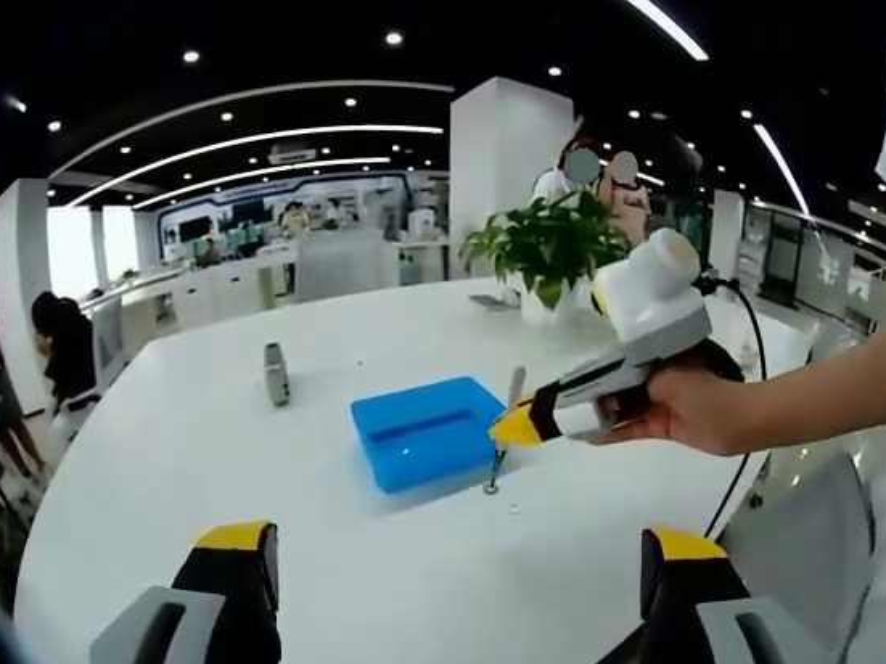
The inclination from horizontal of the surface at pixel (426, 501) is 0 deg.
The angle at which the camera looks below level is 21 deg.
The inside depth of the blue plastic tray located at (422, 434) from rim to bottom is 4.8cm.
